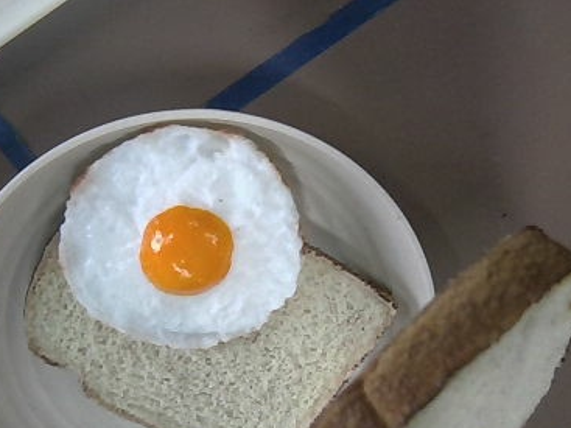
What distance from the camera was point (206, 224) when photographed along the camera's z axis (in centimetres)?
26.9

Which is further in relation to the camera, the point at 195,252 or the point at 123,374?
the point at 123,374

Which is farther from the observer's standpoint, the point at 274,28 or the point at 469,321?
the point at 274,28

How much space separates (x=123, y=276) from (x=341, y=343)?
95mm

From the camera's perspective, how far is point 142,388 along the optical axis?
297mm

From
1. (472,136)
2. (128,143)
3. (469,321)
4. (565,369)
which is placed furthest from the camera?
(565,369)

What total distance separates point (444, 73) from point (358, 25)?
0.04 m

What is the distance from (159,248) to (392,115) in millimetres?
110

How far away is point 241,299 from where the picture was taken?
0.28m

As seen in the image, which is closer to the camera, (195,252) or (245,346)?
(195,252)

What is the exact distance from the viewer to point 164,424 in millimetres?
301

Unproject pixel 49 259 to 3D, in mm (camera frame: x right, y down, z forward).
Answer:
(-91, 17, 278)

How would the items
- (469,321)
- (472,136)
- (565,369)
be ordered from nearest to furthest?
1. (469,321)
2. (472,136)
3. (565,369)

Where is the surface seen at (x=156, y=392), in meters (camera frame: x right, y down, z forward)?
(-0.054, 0.075, 0.298)

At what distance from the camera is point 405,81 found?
0.979 ft

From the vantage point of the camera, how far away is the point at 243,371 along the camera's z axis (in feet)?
0.98

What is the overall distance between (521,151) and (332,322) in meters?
0.11

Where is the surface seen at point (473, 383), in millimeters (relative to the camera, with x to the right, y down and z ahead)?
(41, 37, 157)

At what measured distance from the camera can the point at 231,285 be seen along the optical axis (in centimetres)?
27.9

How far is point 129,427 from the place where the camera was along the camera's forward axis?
1.043 feet

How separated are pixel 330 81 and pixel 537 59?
0.09m

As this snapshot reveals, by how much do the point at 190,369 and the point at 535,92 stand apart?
0.18 metres

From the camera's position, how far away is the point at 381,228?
0.29 meters
